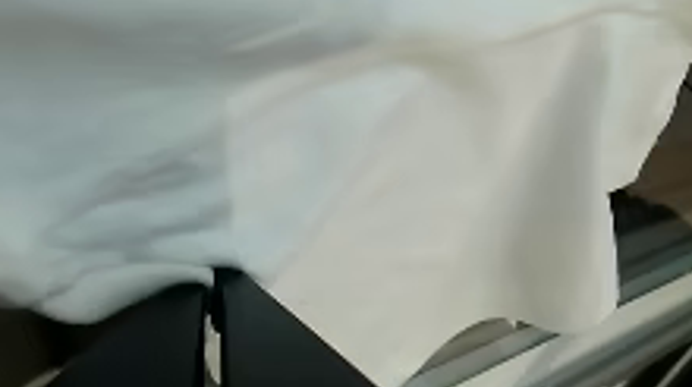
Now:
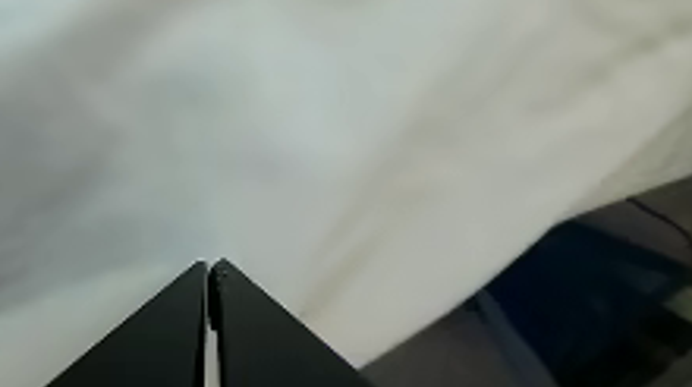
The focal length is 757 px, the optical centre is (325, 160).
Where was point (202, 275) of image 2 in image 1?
on the gripper
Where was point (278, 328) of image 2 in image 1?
on the gripper
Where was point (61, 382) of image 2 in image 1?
on the gripper
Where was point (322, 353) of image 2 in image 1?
on the gripper
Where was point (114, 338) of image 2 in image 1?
on the gripper
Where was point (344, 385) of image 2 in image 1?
on the gripper
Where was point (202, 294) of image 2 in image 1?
on the gripper
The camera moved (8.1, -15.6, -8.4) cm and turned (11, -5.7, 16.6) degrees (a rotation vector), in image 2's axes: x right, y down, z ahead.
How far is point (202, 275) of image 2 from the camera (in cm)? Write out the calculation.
Match in image 1: it moves with the camera, so can't triangulate
Depth by eye: about 15.1 cm
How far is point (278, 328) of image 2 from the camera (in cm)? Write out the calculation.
Match in image 1: it moves with the camera, so can't triangulate
Depth by eye: about 12.5 cm
